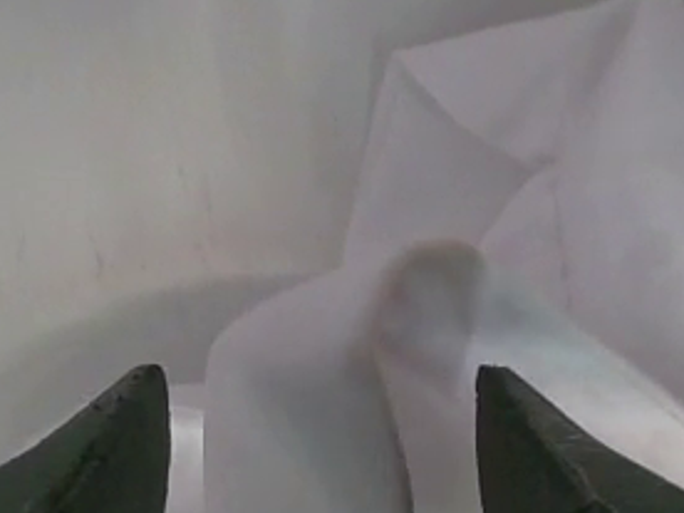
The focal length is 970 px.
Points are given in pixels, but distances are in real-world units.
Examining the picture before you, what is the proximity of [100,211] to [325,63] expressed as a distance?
94mm

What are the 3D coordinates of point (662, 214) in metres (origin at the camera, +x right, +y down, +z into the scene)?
(0.054, -0.007, 0.162)

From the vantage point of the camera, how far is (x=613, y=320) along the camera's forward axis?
0.162 meters

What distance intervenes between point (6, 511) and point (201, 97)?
19.9 cm

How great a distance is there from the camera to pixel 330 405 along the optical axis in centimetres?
15.2

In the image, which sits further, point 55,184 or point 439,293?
point 55,184

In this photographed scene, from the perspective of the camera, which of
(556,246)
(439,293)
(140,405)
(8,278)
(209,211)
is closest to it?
(140,405)

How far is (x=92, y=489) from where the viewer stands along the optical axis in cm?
10.1

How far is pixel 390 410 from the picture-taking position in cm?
15.2

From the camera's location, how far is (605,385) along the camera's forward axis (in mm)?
152

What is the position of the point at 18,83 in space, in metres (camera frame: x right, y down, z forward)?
(-0.102, -0.055, 0.305)

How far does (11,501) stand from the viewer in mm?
92

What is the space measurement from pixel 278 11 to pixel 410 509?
0.494 ft

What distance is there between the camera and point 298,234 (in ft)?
0.890

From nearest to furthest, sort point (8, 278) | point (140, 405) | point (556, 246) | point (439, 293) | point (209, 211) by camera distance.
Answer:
point (140, 405)
point (439, 293)
point (556, 246)
point (209, 211)
point (8, 278)

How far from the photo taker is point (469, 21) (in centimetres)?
23.5

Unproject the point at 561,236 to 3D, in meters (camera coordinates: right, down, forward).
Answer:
(0.039, -0.004, 0.174)

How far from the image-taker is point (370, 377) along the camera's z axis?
5.95 inches

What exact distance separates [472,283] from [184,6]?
15.5 centimetres

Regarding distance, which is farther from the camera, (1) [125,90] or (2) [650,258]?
(1) [125,90]

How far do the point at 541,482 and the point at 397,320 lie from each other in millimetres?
50

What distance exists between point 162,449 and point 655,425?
3.05 inches
